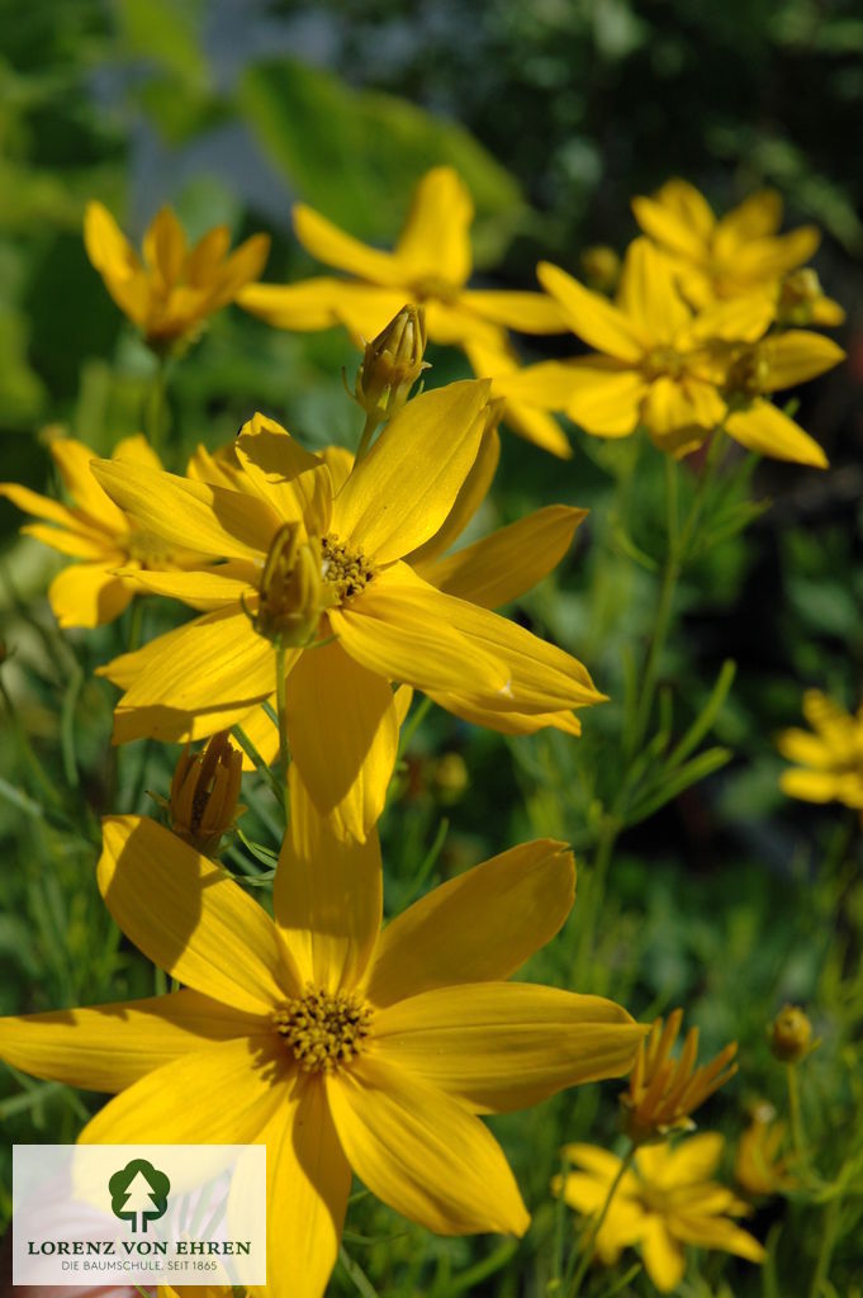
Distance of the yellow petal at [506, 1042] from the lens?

19.0 centimeters.

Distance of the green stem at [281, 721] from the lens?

18.2 centimeters.

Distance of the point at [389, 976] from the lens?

20.1 centimeters.

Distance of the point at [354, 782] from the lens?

18.9 centimeters.

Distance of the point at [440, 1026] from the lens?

19.4 centimeters.

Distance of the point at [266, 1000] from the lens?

19.7 centimeters.

